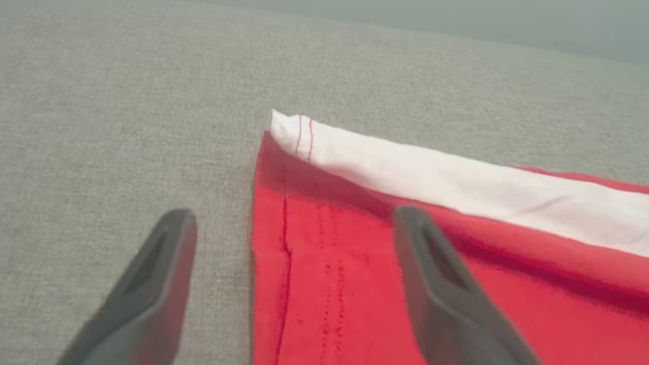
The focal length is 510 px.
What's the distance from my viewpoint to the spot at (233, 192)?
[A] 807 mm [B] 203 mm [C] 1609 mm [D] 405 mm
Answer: B
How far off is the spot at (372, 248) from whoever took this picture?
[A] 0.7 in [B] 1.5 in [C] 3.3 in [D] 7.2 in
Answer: D
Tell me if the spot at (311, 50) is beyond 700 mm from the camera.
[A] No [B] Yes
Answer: A
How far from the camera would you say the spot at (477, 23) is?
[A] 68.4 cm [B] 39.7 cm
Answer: A
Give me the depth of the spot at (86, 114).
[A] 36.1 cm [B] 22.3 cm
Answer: B
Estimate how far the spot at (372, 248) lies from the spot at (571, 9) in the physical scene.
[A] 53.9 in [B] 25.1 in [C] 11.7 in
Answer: B
